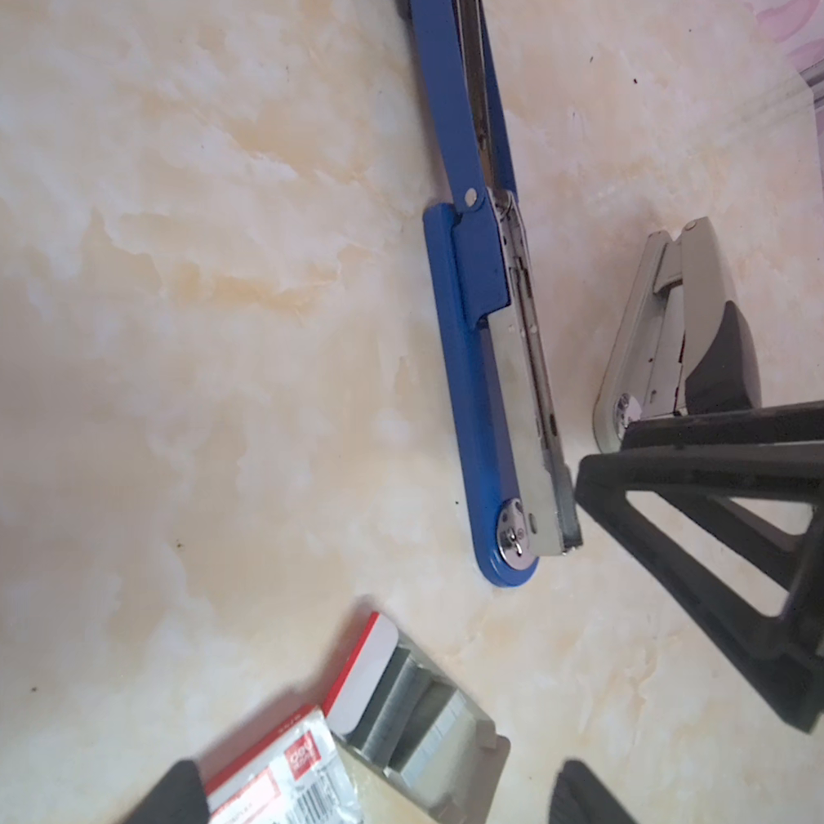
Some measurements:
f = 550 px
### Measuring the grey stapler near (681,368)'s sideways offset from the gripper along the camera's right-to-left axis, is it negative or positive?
negative

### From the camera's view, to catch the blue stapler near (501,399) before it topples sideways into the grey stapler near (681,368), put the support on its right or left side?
right

